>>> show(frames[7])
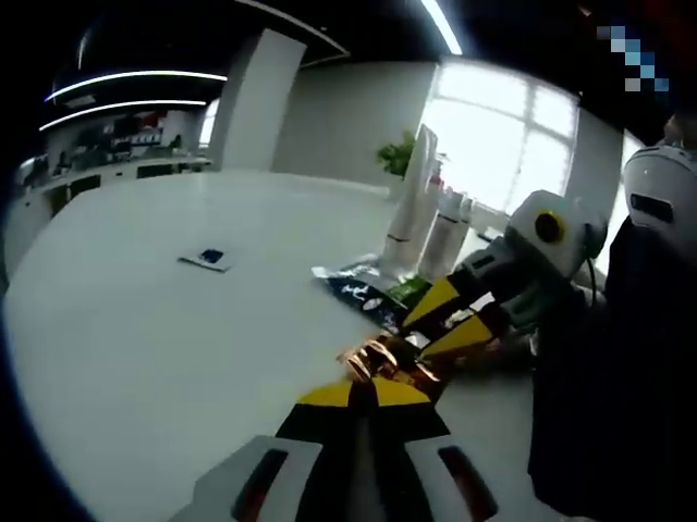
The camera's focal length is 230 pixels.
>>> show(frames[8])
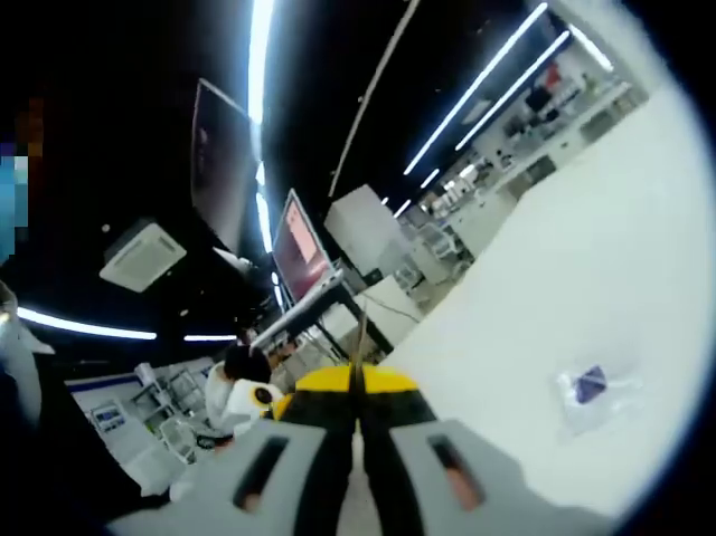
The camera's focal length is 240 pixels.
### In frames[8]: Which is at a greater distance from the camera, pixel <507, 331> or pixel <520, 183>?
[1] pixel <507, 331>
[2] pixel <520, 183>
2

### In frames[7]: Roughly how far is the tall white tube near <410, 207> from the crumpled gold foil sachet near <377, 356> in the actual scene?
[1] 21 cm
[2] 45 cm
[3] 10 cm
1

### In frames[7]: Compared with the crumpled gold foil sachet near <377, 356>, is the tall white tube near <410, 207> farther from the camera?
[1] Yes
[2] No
1

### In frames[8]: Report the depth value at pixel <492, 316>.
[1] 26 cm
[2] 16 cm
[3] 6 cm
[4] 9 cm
1

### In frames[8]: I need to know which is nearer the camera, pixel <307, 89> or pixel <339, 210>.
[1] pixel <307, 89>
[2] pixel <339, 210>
1

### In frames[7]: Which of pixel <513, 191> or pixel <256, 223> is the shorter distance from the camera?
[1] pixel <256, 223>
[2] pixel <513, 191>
1

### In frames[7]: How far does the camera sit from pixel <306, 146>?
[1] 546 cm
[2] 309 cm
2

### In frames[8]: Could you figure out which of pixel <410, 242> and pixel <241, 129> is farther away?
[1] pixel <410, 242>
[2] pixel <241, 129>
1

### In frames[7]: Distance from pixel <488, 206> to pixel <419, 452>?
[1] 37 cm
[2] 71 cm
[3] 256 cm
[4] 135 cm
3

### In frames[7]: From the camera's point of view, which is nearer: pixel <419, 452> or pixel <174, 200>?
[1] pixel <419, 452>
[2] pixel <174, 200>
1

